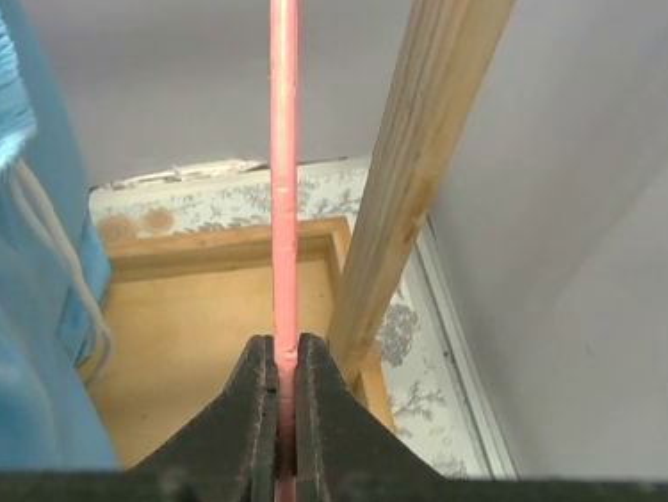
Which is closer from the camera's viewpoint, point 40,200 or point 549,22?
point 40,200

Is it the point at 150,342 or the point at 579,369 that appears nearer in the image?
the point at 579,369

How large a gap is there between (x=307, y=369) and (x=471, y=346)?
54.3 cm

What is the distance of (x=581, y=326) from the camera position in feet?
1.52

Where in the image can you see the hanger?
(287, 148)

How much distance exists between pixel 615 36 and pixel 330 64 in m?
0.29

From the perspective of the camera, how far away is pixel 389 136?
338 millimetres

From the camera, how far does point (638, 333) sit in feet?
1.32

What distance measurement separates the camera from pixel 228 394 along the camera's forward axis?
106mm

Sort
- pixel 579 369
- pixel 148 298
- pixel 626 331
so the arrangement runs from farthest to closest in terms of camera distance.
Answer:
pixel 148 298 → pixel 579 369 → pixel 626 331

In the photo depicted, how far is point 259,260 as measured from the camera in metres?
0.62

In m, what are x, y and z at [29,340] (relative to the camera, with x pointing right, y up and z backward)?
(-0.149, -0.044, -0.333)

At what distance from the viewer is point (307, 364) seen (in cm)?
12.1

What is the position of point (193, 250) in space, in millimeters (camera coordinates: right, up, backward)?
(-121, 1, -594)

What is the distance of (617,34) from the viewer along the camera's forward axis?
0.38 metres

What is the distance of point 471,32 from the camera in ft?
0.80

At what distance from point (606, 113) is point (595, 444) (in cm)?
21.6

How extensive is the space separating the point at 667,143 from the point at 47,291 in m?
0.34
